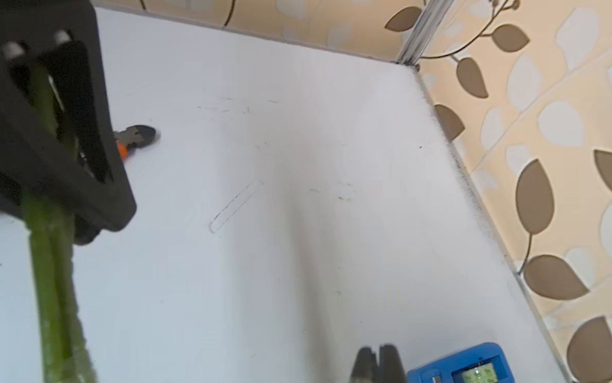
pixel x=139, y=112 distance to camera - 19.5in
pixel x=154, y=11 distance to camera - 26.4in
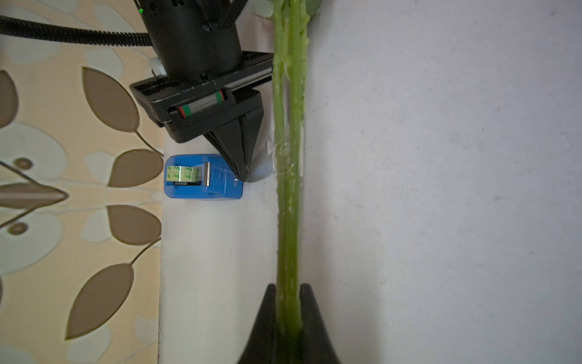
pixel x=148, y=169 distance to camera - 16.4in
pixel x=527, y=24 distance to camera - 4.2in
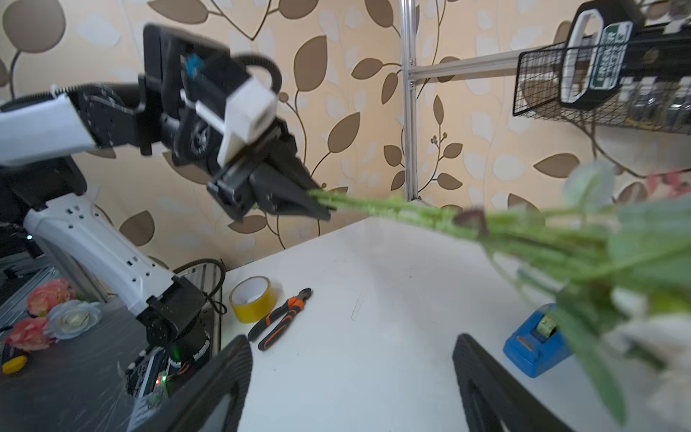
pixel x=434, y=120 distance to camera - 31.7in
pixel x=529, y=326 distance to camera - 15.5in
